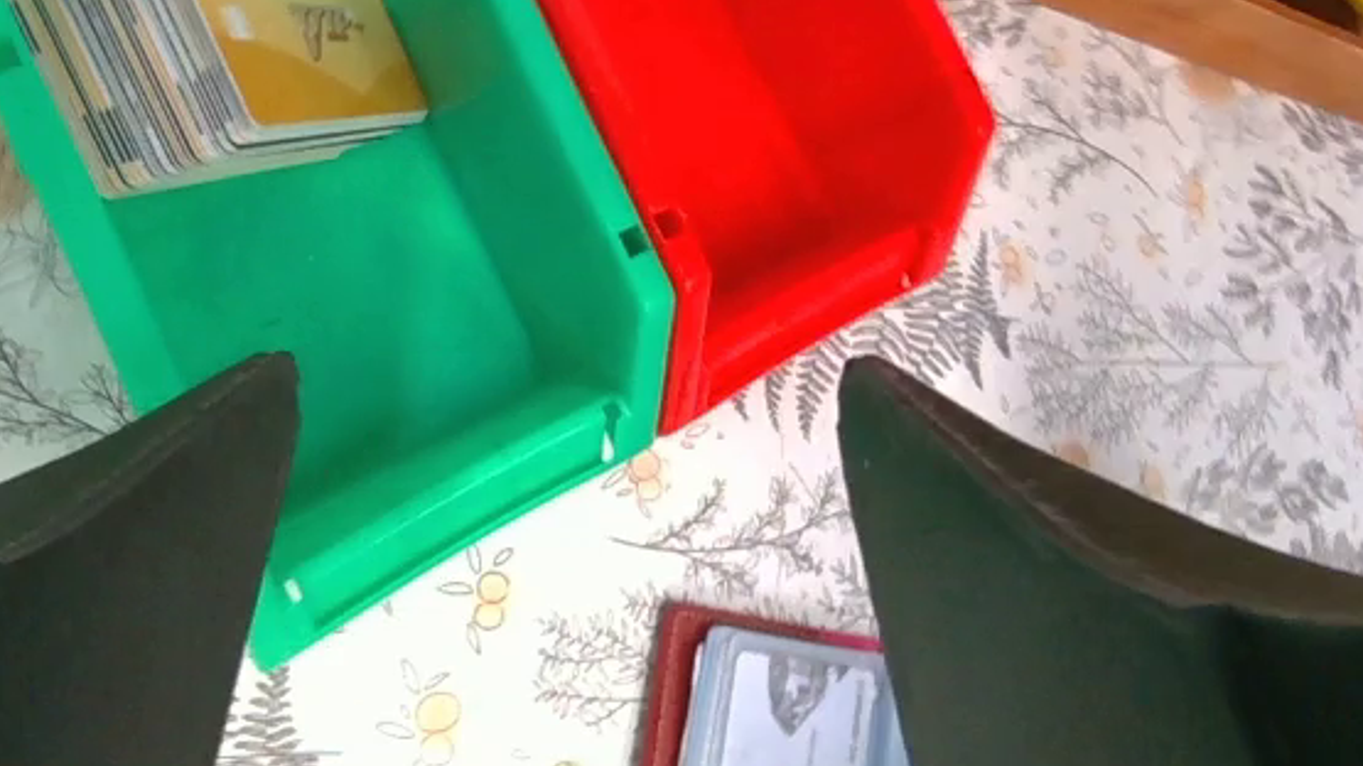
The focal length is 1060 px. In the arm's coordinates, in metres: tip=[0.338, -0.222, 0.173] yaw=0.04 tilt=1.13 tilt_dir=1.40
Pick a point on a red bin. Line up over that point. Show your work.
Red bin: at (750, 25)
Going straight down, the gripper lands at: (340, 425)
Error right in the picture ≈ 0.132 m
Error up in the picture ≈ 0.138 m
Picture right, in the arm's axes = (cos(yaw), sin(yaw)) = (cos(0.04), sin(0.04)) = (0.999, 0.040)
Picture up, in the arm's axes = (-sin(yaw), cos(yaw)) = (-0.040, 0.999)
Move = error right · picture right + error up · picture up = 0.132 · (0.999, 0.040) + 0.138 · (-0.040, 0.999) = (0.126, 0.143) m
Target = tip + move = (0.338, -0.222) + (0.126, 0.143) = (0.464, -0.079) m
Distance to move = √(0.126² + 0.143²) = 0.191 m
Already lined up (within 0.02 m)? 0.191 ≥ 0.02, so no
